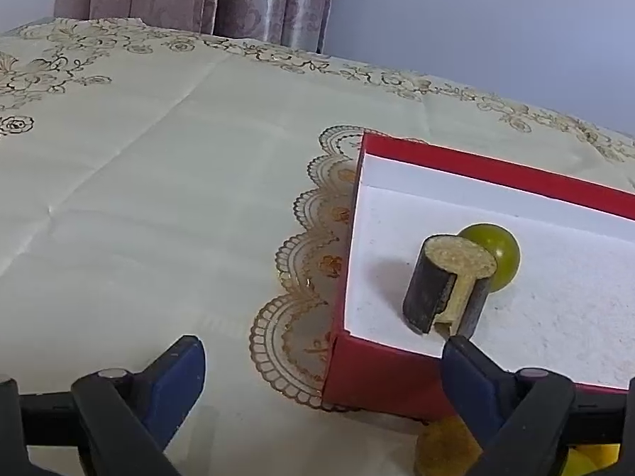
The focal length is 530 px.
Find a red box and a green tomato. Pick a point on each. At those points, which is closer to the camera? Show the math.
Red box: pixel (366, 372), depth ≈ 17.2 cm
Green tomato: pixel (492, 238), depth ≈ 24.3 cm
Depths: 17.2 < 24.3
Answer: red box
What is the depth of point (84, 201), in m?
0.261
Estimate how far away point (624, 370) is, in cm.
22.0
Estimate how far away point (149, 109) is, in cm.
38.2
